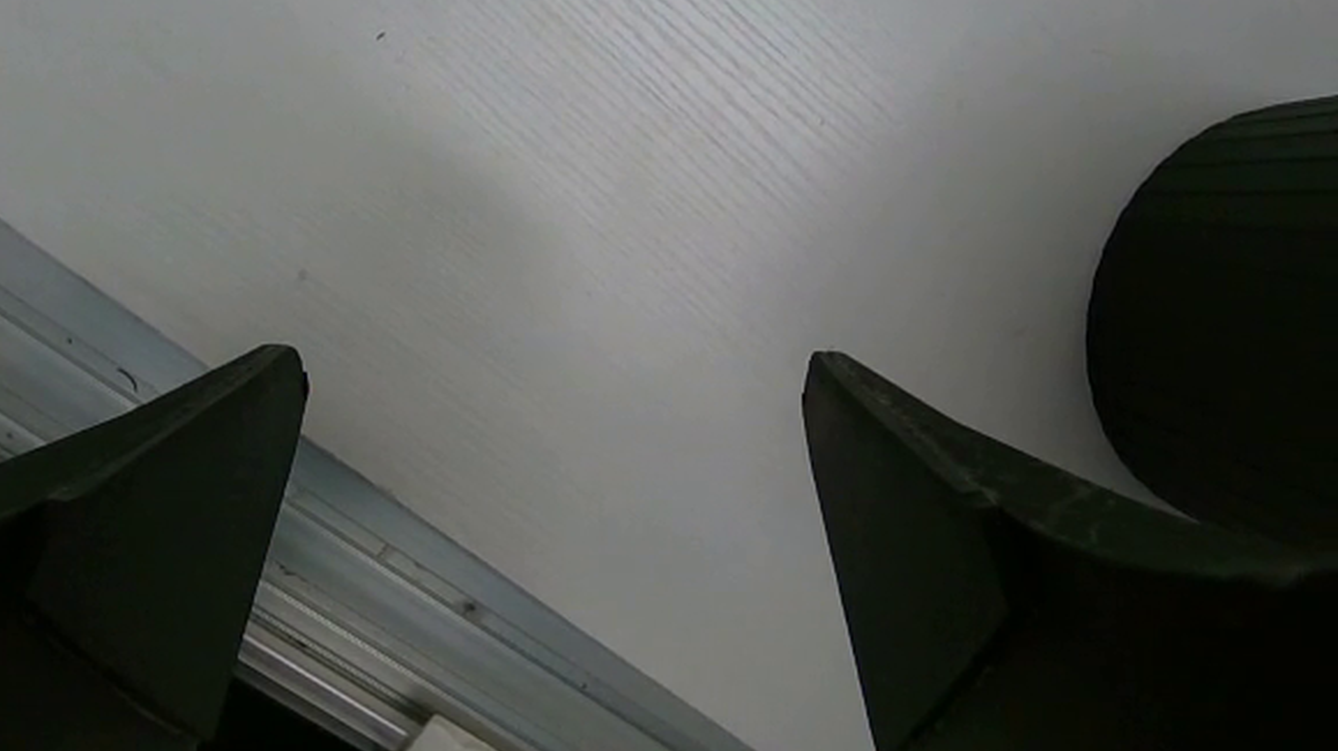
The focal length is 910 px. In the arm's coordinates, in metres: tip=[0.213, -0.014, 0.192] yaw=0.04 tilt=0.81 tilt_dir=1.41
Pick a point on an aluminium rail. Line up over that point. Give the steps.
Aluminium rail: at (68, 340)
Spot straight below the gripper: (465, 267)
Gap right in the image ~ -0.137 m
Gap up in the image ~ -0.026 m
Image right, in the arm's axes = (cos(yaw), sin(yaw)) = (cos(0.04), sin(0.04)) = (0.999, 0.040)
Image up, in the arm's axes = (-sin(yaw), cos(yaw)) = (-0.040, 0.999)
Move = gap right * image right + gap up * image up = -0.137 * (0.999, 0.040) + (-0.026) * (-0.040, 0.999) = (-0.136, -0.031) m
Target = tip + move = (0.213, -0.014) + (-0.136, -0.031) = (0.077, -0.045) m
Length of the move = sqrt((-0.136)**2 + (-0.031)**2) = 0.139 m
Lined up to begin with (within 0.02 m)? 0.139 >= 0.02, so no
